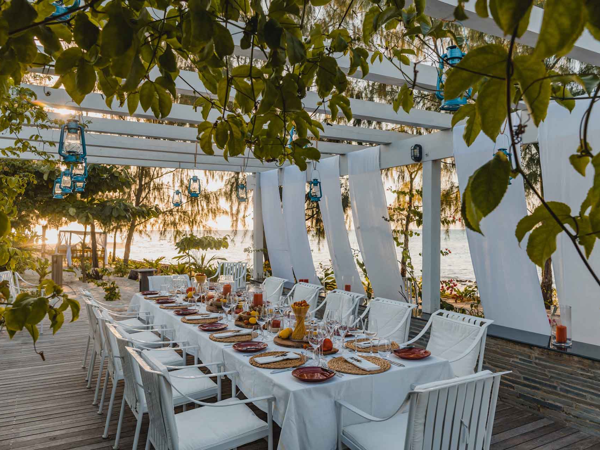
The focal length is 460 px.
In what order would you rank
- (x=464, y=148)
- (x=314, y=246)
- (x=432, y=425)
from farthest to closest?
(x=314, y=246) > (x=464, y=148) > (x=432, y=425)

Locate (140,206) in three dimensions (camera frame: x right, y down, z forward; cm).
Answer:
(-406, -47, 1172)

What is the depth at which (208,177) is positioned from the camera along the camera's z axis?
10833mm

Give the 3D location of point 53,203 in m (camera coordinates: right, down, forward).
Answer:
(-5.63, -0.49, 10.51)

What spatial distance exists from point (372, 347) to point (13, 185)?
2345 mm

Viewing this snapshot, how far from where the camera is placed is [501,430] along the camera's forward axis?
351 cm

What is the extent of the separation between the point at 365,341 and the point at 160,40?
2.84m

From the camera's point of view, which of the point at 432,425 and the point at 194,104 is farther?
the point at 432,425

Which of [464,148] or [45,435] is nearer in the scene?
[45,435]

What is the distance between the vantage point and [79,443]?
10.8 ft

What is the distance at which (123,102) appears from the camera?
96 centimetres

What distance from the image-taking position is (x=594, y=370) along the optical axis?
11.6 ft

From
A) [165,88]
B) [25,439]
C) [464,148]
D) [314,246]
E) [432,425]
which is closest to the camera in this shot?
[165,88]

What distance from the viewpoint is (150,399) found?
8.15ft

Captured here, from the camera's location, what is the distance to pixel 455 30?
2788 mm

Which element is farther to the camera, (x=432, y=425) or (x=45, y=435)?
(x=45, y=435)

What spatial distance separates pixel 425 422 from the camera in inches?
82.2

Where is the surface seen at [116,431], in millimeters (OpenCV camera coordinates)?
(-1376, 1551, 3455)

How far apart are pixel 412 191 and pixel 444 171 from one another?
26.5 inches

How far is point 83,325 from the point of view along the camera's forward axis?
742 cm

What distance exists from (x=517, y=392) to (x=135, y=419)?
3.23m

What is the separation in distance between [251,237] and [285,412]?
310 inches

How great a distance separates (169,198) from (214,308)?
892 centimetres
